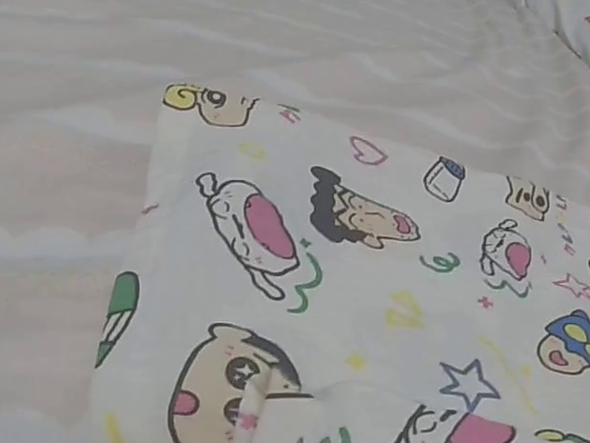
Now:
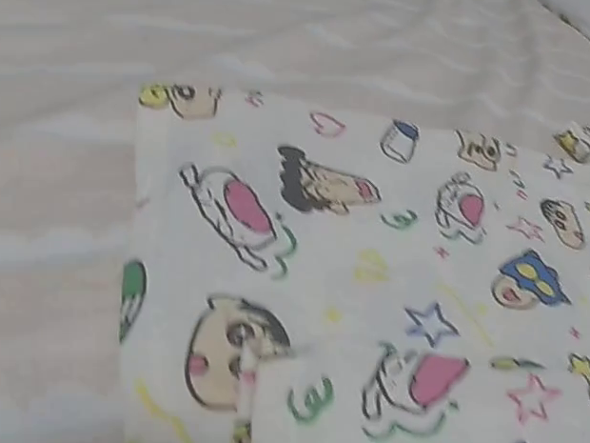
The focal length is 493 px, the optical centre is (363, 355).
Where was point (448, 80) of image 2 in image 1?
[495, 125]
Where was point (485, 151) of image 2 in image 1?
[534, 200]
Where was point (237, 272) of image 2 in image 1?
[248, 300]
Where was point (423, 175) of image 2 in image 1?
[468, 218]
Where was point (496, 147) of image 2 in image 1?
[545, 197]
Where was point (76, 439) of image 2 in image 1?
out of view
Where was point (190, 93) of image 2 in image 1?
[221, 99]
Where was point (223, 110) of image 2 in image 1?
[254, 121]
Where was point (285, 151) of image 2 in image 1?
[318, 172]
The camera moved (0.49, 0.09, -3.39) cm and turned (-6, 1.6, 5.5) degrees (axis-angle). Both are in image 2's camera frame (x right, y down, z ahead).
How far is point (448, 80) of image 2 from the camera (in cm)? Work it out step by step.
Same point in image 1: (495, 125)
Lens distortion: too large to triangulate
Depth by eye: about 40.2 cm
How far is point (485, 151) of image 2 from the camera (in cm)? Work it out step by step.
Same point in image 1: (534, 200)
Lens distortion: too large to triangulate
Depth by eye: about 33.8 cm
